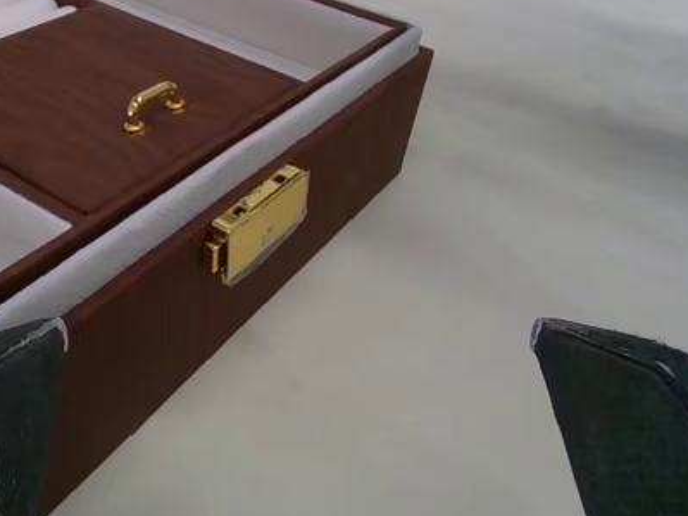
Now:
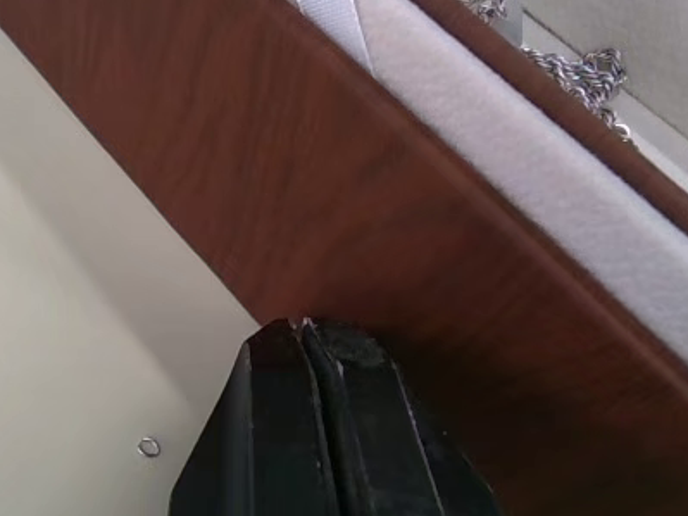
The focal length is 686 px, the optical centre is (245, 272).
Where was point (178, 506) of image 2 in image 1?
on the gripper
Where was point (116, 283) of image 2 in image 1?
out of view
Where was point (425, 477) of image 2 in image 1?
on the gripper
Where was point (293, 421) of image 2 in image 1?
on the gripper
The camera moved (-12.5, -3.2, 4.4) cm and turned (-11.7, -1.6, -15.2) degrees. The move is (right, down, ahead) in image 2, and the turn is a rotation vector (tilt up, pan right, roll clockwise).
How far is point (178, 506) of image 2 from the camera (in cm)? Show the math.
In image 1: it moves with the camera, so can't triangulate
Depth ≈ 6.3 cm
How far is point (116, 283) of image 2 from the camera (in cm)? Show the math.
In image 1: out of view, so can't triangulate
Depth ≈ 11.4 cm
